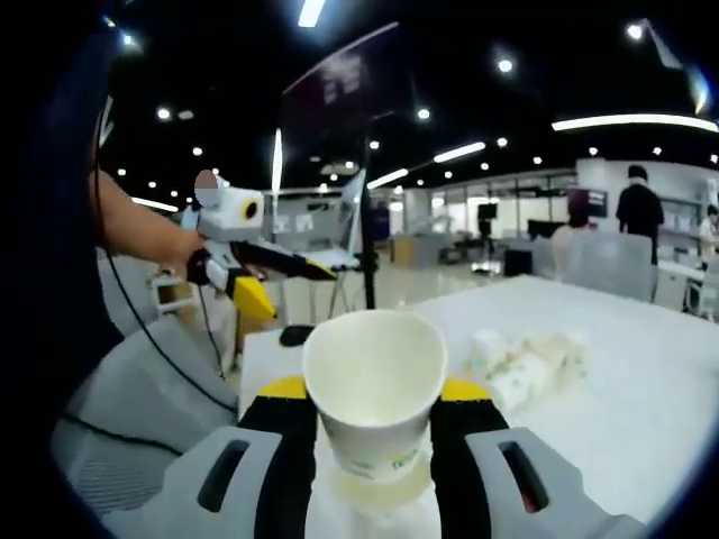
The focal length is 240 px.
(1) Is distance camera to the point at (488, 323) smaller than 30 cm?
[A] No
[B] Yes
Solution: [A]
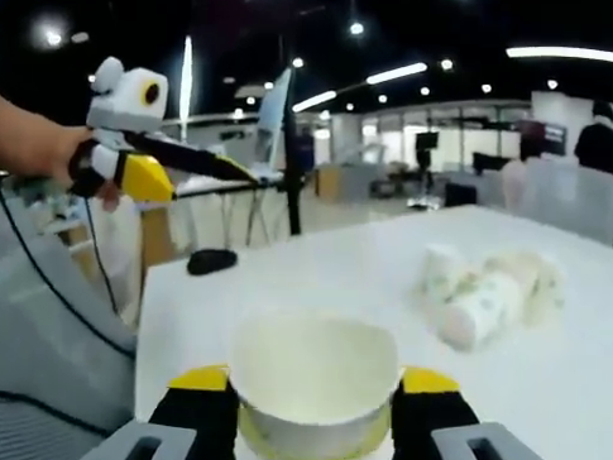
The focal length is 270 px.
(2) Is distance camera to the point at (396, 130) smaller than 1000 cm?
[A] Yes
[B] No
Solution: [A]
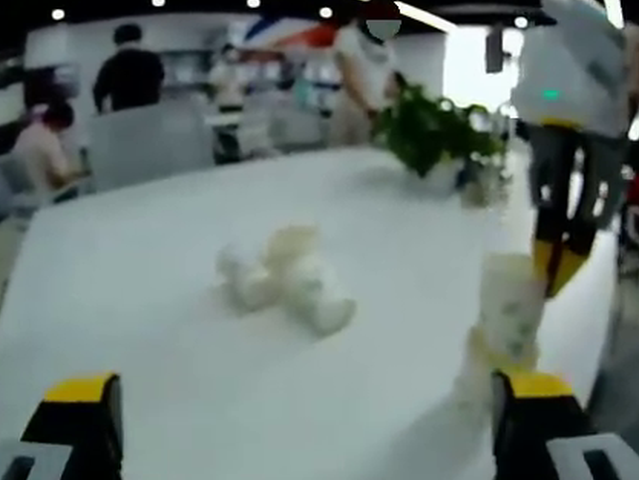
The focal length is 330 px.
(3) Is distance camera to the point at (255, 443) smaller than 10 cm?
[A] Yes
[B] No
Solution: [B]
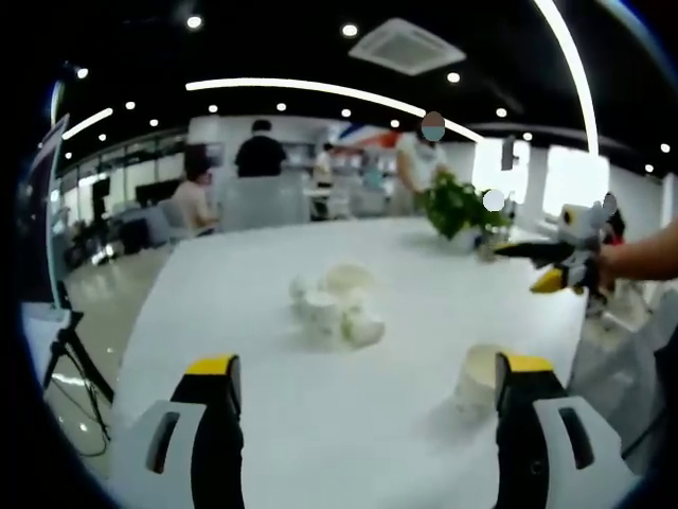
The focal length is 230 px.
(4) Is distance camera to the point at (364, 224) smaller than 300 cm?
[A] No
[B] Yes
Solution: [B]
